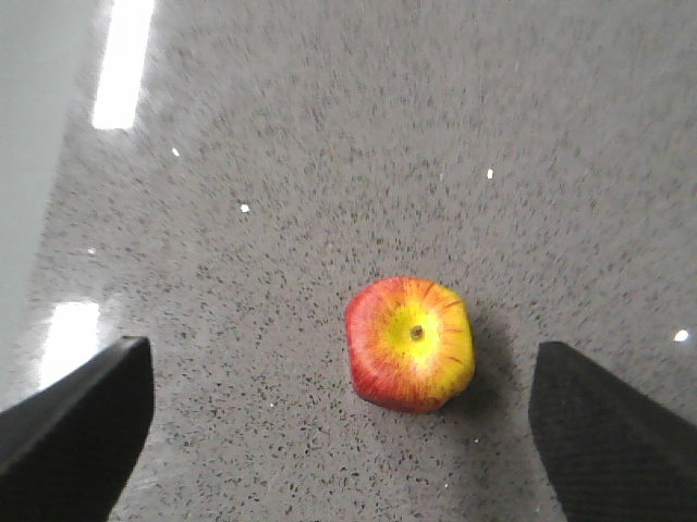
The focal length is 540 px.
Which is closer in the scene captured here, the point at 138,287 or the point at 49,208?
the point at 138,287

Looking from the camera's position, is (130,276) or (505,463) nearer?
(505,463)

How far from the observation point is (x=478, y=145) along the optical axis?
1.250 ft

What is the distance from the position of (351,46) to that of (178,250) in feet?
0.681

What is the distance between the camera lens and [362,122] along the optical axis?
390 millimetres

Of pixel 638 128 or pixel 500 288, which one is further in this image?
pixel 638 128

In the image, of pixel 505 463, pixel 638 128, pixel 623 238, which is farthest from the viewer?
pixel 638 128

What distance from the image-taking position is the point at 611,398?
0.298 ft

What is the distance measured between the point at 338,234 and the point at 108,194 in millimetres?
158

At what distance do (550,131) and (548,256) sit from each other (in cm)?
9.9

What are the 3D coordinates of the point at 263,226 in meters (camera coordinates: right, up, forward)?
(-0.055, 0.011, 0.355)

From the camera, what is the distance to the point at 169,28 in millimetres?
428

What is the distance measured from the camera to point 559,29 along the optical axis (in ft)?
1.401

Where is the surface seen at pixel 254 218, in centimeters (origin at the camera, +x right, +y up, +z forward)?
(-6.1, 1.7, 35.7)

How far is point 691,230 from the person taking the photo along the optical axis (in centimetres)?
35.3

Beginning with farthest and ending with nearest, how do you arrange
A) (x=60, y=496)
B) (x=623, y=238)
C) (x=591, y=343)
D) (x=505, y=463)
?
(x=623, y=238)
(x=591, y=343)
(x=505, y=463)
(x=60, y=496)

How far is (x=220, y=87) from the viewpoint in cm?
40.3

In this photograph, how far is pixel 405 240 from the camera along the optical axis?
34.9 centimetres

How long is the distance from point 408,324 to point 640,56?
12.14 inches

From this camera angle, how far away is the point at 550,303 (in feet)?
1.089

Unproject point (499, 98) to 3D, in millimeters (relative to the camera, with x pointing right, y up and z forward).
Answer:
(113, 107, 399)

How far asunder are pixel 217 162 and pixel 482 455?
0.825 feet

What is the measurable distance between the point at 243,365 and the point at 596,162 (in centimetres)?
27.3
